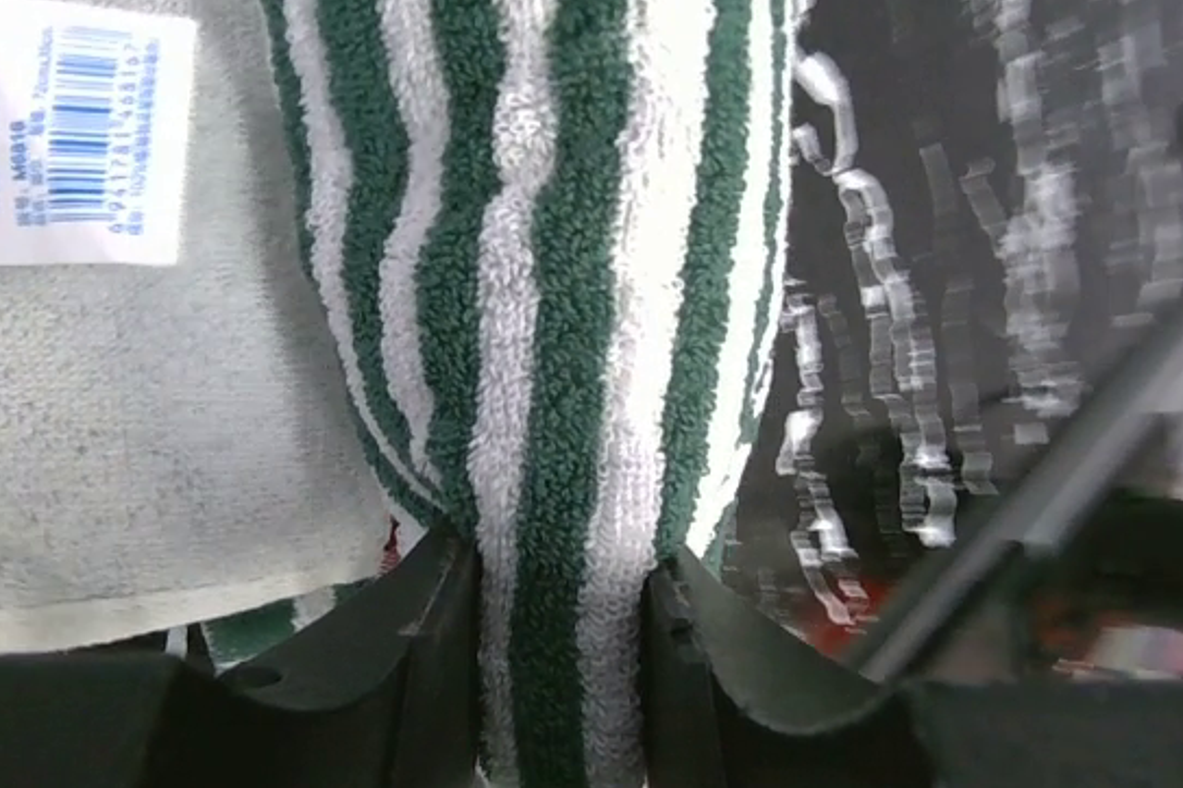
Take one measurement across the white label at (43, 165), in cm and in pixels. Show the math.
True size ≈ 4.0 cm
Edges: (43, 3), (43, 262)
Size in pixels = 262 - 3 = 259 px
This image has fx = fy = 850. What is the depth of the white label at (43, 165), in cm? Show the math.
Depth = focal length · true size / size in pixels = 850 · 4.0 / 259 = 13.1 cm
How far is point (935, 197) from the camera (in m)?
0.303
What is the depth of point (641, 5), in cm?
9.8
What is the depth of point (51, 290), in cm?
13.2
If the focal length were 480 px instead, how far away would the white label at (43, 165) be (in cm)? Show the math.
Depth = focal length · true size / size in pixels = 480 · 4.0 / 259 = 7.4 cm
